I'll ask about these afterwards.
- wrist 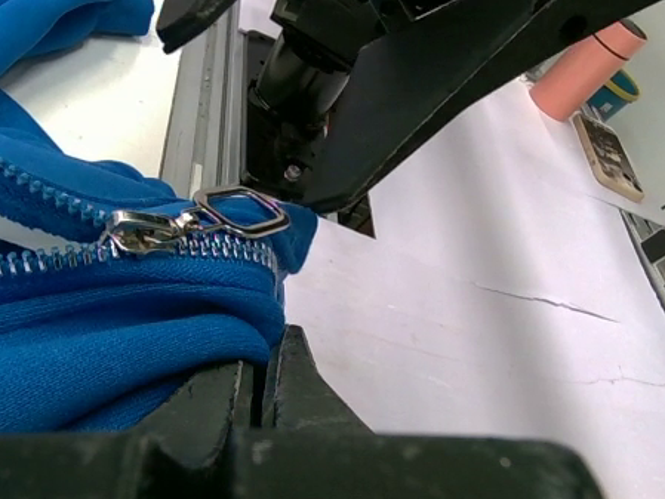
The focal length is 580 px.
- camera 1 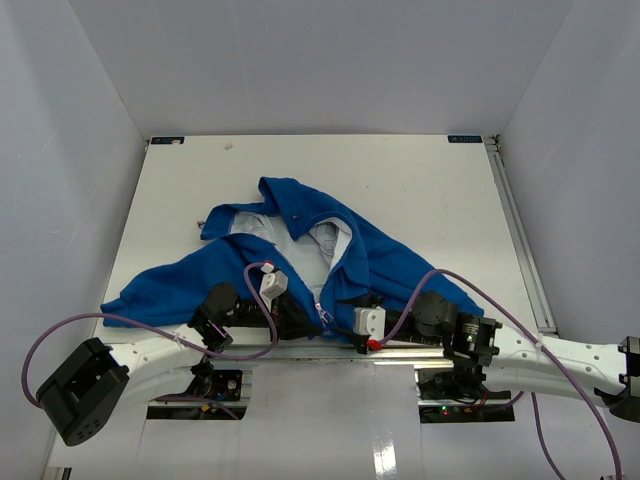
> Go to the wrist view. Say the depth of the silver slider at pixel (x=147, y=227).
Approximately 10.8 centimetres.
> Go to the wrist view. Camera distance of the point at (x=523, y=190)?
Approximately 63.1 centimetres.
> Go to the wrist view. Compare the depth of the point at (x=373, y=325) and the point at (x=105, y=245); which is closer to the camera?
The point at (x=105, y=245).
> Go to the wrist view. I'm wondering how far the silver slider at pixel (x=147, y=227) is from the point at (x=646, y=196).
Approximately 80.3 centimetres.
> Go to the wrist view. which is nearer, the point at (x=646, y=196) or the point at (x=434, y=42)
The point at (x=434, y=42).
